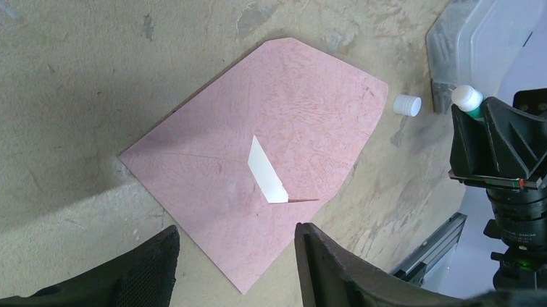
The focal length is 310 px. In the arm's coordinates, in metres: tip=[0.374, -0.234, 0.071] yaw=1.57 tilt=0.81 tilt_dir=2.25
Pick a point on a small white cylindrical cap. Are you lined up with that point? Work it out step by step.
Small white cylindrical cap: pixel (406, 104)
Where the gripper would land if it went straight down: (185, 189)
Offset right in the picture ≈ 0.244 m
Offset up in the picture ≈ 0.033 m
Picture right, in the arm's axes = (cos(yaw), sin(yaw)) = (cos(1.57), sin(1.57)) = (0.001, 1.000)
Picture up, in the arm's axes = (-sin(yaw), cos(yaw)) = (-1.000, 0.001)
Move = offset right × picture right + offset up × picture up = 0.244 × (0.001, 1.000) + 0.033 × (-1.000, 0.001) = (-0.033, 0.244) m
New position = tip + move = (0.374, -0.234) + (-0.033, 0.244) = (0.341, 0.010) m
Length of the move = √((-0.033)² + 0.244²) = 0.246 m
Lined up (within 0.02 m)? 0.246 ≥ 0.02, so no
